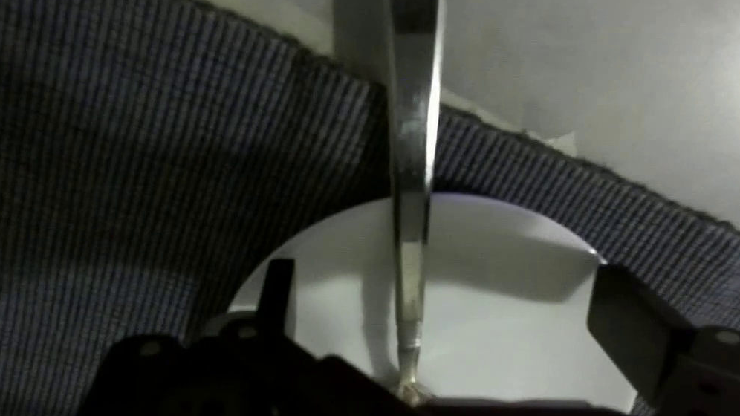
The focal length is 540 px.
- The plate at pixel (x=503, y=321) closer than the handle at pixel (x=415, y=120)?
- No
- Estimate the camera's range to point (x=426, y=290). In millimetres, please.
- 169 mm
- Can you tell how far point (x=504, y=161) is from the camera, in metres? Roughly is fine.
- 0.16 m
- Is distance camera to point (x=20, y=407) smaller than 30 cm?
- Yes
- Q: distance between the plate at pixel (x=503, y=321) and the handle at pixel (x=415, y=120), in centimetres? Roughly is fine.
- 7 cm
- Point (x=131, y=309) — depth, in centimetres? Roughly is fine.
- 18 cm
